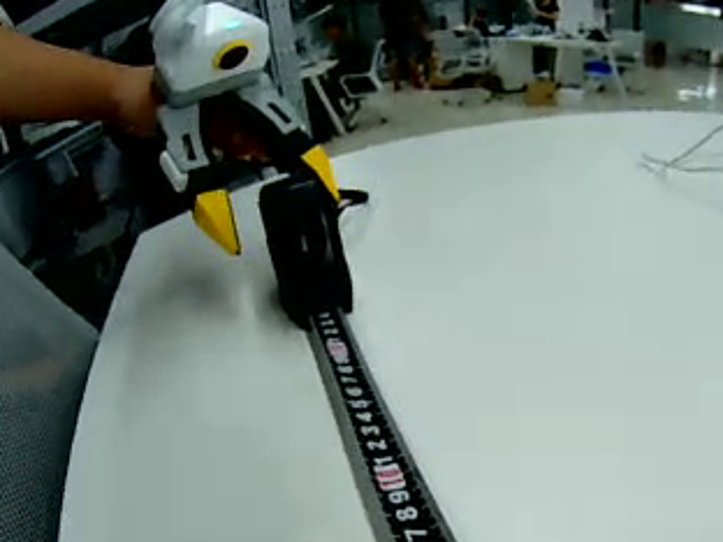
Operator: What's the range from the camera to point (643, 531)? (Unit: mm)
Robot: Depth: 137 mm.
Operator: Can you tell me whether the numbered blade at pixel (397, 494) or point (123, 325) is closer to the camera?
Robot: the numbered blade at pixel (397, 494)
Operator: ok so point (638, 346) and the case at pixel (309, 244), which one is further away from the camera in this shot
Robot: That's the case at pixel (309, 244).
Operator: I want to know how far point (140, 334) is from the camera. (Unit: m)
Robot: The depth is 0.388 m.
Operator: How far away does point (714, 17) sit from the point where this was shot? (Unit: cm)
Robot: Looks like 390.9 cm.
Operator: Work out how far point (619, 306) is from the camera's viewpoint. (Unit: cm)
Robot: 25.1 cm, roughly.
